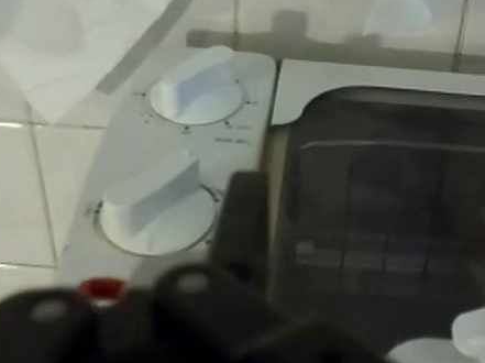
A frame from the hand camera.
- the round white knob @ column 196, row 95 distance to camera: 36.7 cm
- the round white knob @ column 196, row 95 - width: 4.0 cm
